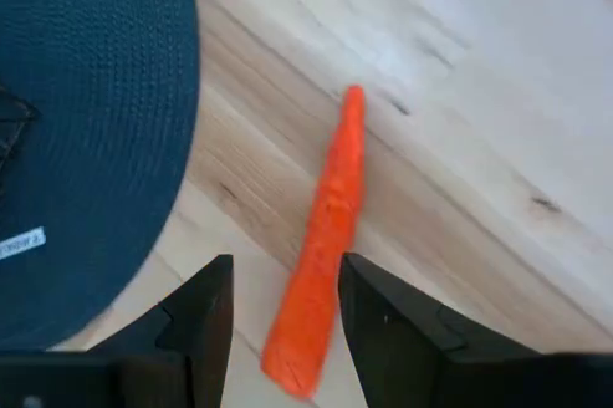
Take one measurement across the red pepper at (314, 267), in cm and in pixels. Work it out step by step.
Real span ≈ 13.9 cm
Opposite edges: (285, 390), (359, 86)
Apparent span = √((359 − 285)² + (390 − 86)²) = 313 px
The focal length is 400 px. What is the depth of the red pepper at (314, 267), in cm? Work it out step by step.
Depth = focal length × real span ÷ apparent span = 400 × 13.9 ÷ 313 = 17.8 cm
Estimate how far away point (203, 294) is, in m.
0.079
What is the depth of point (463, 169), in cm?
17.8
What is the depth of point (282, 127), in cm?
19.5
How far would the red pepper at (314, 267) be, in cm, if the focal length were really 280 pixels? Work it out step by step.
Depth = focal length × real span ÷ apparent span = 280 × 13.9 ÷ 313 = 12.4 cm
